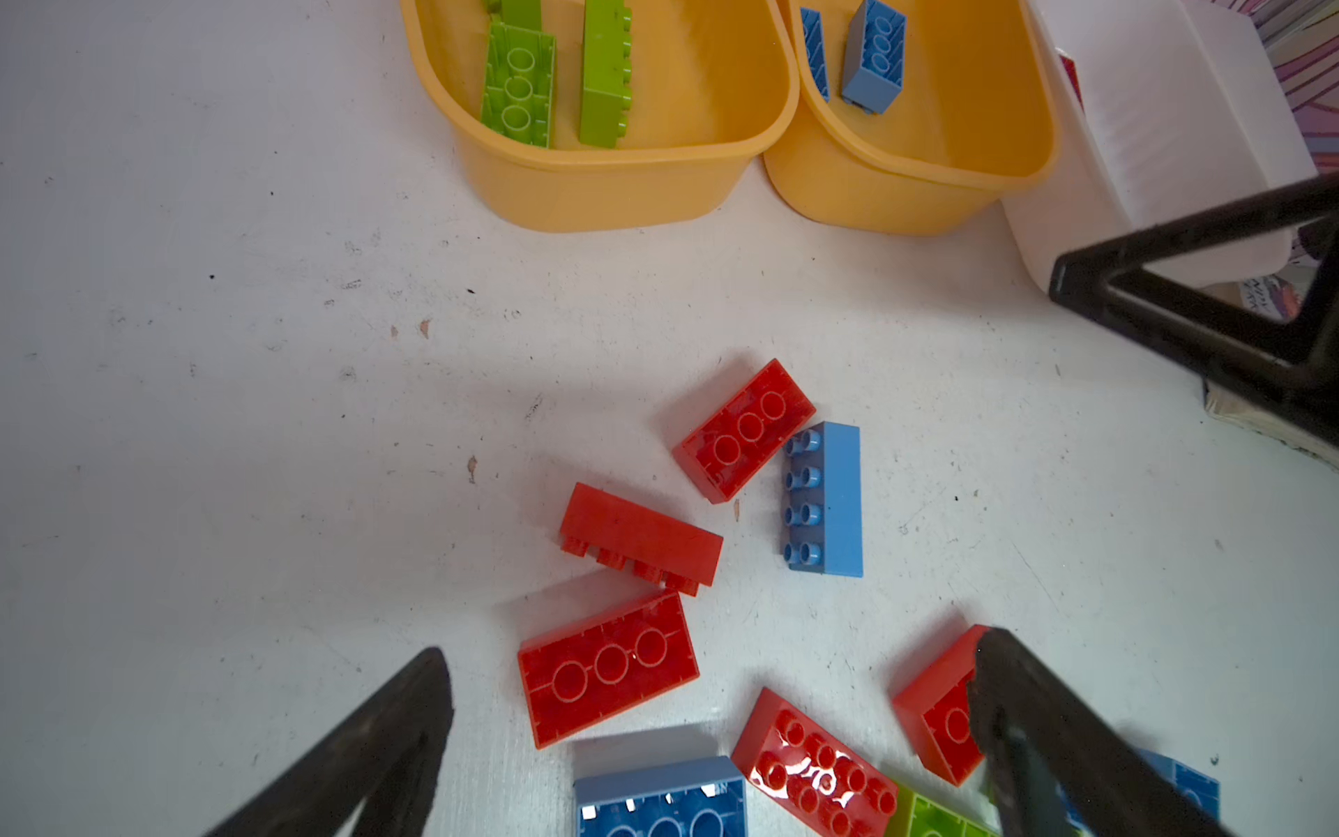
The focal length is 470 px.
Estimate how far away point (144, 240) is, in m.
0.191
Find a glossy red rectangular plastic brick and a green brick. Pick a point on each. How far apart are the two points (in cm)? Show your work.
Glossy red rectangular plastic brick: at (741, 437), depth ≈ 21.6 cm
Green brick: at (518, 74), depth ≈ 22.5 cm
Offset in the image plane ≈ 19.4 cm
Depth offset = 22.5 − 21.6 = 0.9 cm
Straight-line distance = √(offset in the image plane² + depth offset²) = √(19.4² + 0.9²) = 19.4 cm
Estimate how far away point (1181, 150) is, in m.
0.342
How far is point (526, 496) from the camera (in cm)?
20.6
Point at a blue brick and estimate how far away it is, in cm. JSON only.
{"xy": [825, 545], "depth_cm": 20.4}
